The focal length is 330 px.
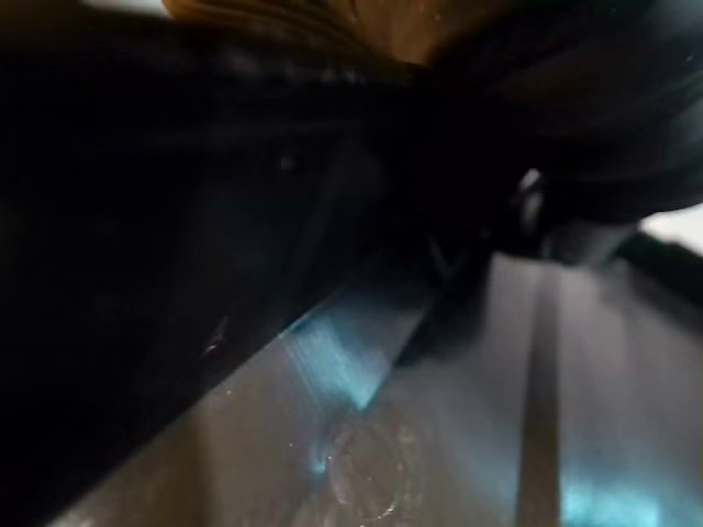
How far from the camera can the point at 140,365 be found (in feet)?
0.209

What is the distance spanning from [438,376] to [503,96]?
0.199 ft

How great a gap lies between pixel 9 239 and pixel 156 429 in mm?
36

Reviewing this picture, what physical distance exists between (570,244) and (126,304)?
0.400 feet

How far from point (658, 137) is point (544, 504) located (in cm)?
7.3

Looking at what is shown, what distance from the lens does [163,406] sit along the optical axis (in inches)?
2.42

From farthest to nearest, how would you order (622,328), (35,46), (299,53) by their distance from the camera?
1. (622,328)
2. (299,53)
3. (35,46)

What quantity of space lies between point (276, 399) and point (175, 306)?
1.08 inches

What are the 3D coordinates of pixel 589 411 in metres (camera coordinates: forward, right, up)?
(0.087, 0.060, -0.036)

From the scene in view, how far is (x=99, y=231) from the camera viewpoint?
0.054 m

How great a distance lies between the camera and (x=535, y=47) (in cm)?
5.2

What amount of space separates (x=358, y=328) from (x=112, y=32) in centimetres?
6.8

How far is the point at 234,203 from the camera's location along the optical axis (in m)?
0.068

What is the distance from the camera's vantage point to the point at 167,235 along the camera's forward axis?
6.2cm

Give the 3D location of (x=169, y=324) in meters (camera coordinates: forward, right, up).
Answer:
(0.066, -0.038, -0.010)

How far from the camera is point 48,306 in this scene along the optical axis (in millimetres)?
51

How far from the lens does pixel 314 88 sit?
68 millimetres

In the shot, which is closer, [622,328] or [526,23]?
[526,23]

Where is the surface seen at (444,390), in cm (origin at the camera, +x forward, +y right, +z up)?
(7.5, 1.9, -2.6)

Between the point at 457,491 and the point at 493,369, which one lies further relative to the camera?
the point at 493,369

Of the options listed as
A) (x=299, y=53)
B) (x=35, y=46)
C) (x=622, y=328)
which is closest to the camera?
(x=35, y=46)

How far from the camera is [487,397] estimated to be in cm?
7.7

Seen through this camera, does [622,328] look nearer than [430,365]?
No
